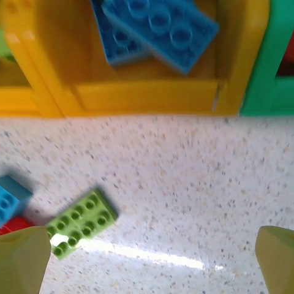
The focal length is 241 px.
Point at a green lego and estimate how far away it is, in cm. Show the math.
Pixel: (80, 222)
Opposite edges: (67, 207), (89, 238)
Size in the image = sqrt((89 - 67)**2 + (238 - 207)**2) = 38 px
Physical size ~ 3.1 cm
Distance = focal length * physical size / size in the image = 241 * 3.1 / 38 = 19.7 cm
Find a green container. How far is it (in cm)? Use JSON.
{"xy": [270, 92], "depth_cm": 13.6}
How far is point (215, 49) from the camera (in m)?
0.179
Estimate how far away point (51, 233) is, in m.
0.202
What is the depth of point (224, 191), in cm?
19.2
